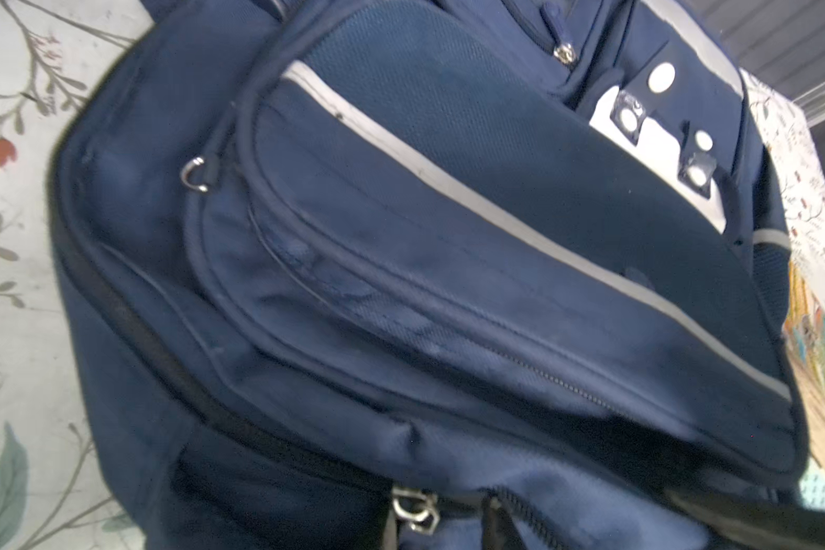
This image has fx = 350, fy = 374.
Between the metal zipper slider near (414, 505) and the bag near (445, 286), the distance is 5 cm.
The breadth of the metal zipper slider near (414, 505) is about 1 cm.
